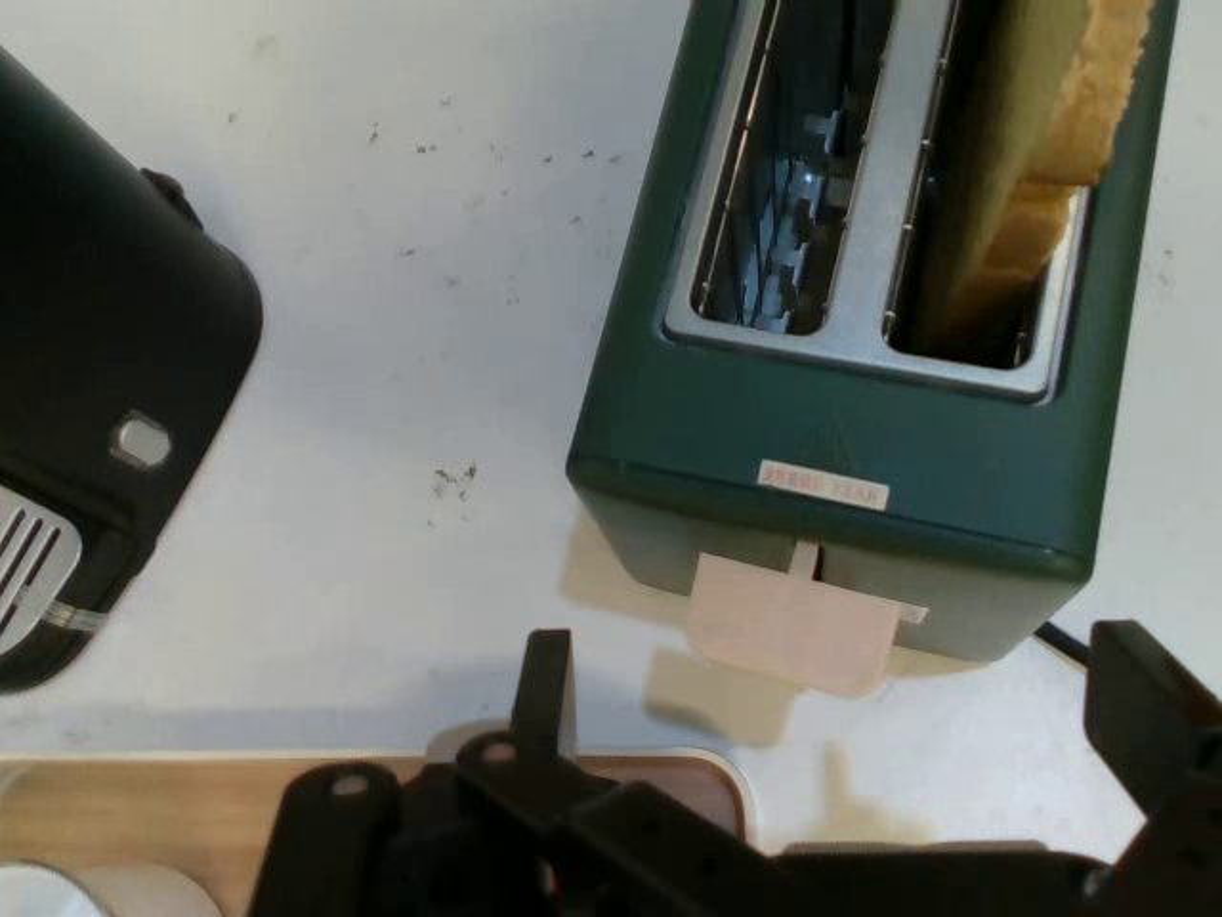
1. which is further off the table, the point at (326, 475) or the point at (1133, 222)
The point at (1133, 222) is higher.
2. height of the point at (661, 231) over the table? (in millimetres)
It's 156 millimetres up.
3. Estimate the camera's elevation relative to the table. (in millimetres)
It's 427 millimetres up.
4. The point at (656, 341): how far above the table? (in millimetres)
It's 160 millimetres up.
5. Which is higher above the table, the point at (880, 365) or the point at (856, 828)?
The point at (880, 365) is higher.
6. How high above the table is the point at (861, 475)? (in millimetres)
Its height is 160 millimetres.
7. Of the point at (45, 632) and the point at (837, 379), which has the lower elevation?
It's the point at (45, 632).
